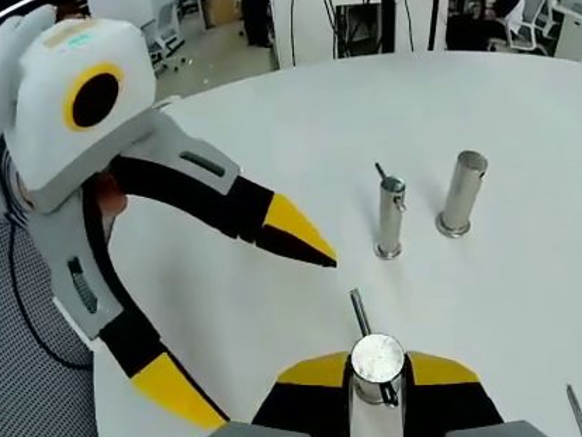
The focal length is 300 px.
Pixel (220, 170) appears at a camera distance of 15.3 cm.
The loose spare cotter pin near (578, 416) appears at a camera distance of 8.2 cm.
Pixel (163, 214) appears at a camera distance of 27.0 cm.
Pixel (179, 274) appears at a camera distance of 22.0 cm.
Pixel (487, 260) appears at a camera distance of 17.2 cm.
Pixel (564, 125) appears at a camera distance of 25.2 cm.
